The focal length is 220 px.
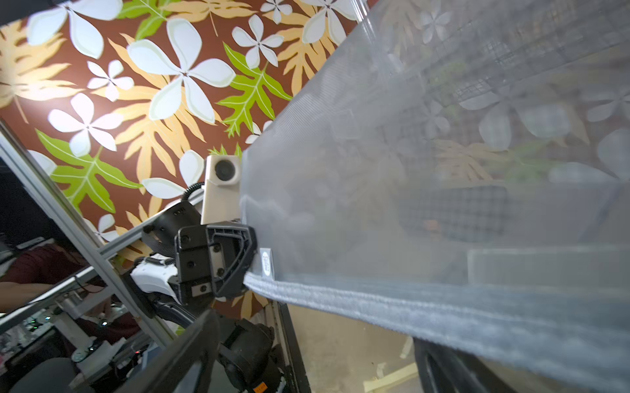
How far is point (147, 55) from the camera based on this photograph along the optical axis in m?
0.58

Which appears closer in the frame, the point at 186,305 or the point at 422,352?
the point at 422,352

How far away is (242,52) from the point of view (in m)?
0.65

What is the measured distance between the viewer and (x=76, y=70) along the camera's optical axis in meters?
0.54

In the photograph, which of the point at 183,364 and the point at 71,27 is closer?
the point at 183,364

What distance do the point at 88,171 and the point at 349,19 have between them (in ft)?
2.89

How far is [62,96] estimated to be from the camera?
0.54 meters

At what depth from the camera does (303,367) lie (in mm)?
464

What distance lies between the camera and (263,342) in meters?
0.42

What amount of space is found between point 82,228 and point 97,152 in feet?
0.60

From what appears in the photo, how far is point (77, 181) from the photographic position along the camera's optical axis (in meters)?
0.56

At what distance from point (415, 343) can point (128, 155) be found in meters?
0.75

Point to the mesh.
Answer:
(409, 177)

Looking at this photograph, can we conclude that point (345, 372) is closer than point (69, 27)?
Yes

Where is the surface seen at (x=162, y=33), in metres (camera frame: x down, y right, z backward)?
(-0.405, -0.404, -0.591)

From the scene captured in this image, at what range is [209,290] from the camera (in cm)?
21.4

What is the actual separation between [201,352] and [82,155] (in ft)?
2.42

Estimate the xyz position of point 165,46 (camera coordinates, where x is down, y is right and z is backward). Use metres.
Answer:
(-0.374, -0.399, -0.594)
